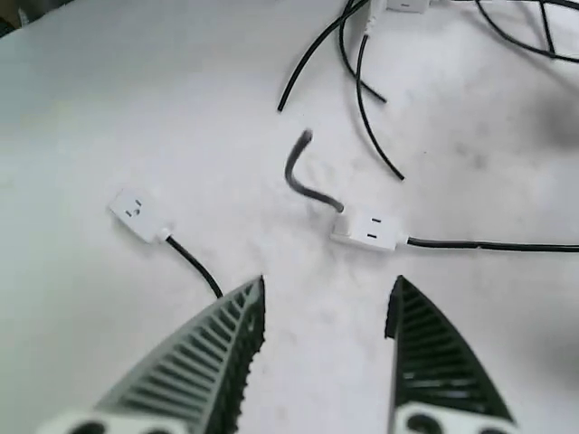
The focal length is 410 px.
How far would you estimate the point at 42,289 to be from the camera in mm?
341

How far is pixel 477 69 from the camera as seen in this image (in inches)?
12.01

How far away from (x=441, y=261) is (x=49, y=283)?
1.019ft

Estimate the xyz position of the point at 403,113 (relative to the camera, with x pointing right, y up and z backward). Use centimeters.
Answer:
(9.2, 7.4, -30.9)

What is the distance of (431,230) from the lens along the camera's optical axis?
298 mm

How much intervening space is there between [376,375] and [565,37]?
0.926ft

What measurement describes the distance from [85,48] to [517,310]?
0.397m

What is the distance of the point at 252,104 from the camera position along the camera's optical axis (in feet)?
1.074

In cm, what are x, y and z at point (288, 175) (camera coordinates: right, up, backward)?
(0.6, 2.8, -31.7)

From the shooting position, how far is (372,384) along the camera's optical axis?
0.964 feet

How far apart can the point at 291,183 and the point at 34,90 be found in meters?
0.241

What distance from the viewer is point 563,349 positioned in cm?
28.1

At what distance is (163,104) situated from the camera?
1.112 ft

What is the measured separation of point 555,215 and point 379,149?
129mm

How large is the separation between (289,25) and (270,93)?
5.7cm

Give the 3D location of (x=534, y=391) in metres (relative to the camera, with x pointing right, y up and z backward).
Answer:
(0.173, -0.122, -0.280)

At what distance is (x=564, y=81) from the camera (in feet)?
0.973

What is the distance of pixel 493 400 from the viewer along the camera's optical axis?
0.082 meters
